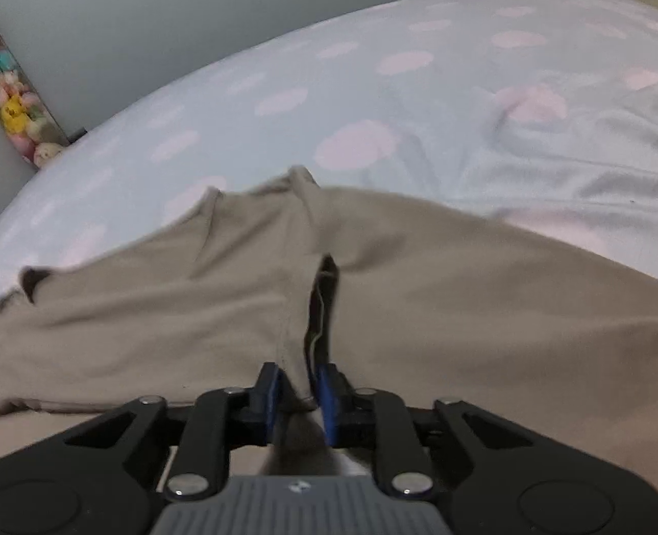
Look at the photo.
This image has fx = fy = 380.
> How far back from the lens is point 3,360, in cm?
25.1 cm.
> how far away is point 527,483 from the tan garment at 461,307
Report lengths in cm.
I'd say 11.6 cm.
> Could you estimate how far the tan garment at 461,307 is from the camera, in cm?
16.4 cm or so.
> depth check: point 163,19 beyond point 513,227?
Yes.
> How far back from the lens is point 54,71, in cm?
Estimated at 139.7 cm.
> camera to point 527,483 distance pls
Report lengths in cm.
The depth is 5.3 cm.
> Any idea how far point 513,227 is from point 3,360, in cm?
Around 41.5 cm.
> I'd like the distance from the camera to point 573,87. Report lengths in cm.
Maybe 25.8 cm.
